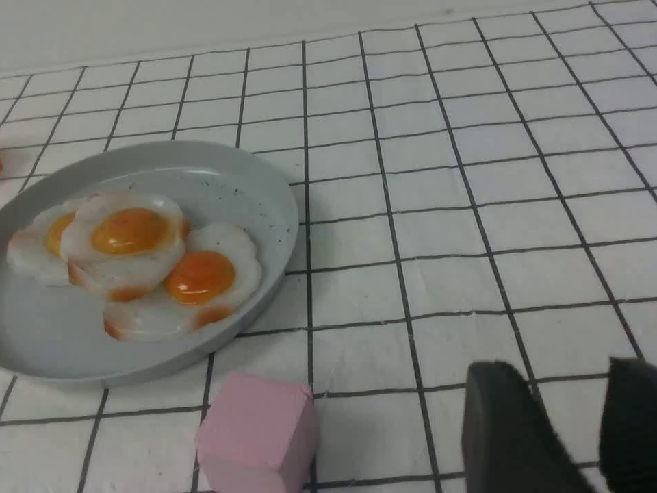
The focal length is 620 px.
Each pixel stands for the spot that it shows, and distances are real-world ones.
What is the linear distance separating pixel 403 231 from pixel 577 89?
18.5 cm

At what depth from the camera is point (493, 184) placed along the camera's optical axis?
0.368 metres

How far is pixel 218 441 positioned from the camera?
223mm

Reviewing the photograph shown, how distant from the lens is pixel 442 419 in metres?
0.258

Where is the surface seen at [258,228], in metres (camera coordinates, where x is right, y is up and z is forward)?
(-0.040, 0.010, 0.356)

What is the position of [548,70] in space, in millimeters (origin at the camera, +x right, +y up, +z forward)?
(158, 126, 456)

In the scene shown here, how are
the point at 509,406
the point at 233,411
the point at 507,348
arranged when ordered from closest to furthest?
the point at 509,406 → the point at 233,411 → the point at 507,348

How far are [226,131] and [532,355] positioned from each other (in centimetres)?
26.5

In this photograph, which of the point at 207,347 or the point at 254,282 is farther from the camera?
the point at 254,282

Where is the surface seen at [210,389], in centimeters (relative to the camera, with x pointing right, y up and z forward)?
(-5.4, -6.5, 28.1)

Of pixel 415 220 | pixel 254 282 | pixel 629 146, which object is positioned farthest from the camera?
pixel 629 146

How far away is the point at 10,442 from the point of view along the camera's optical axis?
0.270 m

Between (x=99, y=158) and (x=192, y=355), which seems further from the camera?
(x=99, y=158)

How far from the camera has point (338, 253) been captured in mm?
338

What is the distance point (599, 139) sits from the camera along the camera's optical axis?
0.391 m

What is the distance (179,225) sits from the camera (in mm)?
344

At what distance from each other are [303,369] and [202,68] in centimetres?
32.4

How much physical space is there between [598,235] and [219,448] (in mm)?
224

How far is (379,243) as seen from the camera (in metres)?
0.340

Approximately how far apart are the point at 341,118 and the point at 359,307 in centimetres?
17.9

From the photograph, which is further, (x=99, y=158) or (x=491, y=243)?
(x=99, y=158)

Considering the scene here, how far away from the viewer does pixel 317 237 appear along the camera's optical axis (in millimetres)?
349
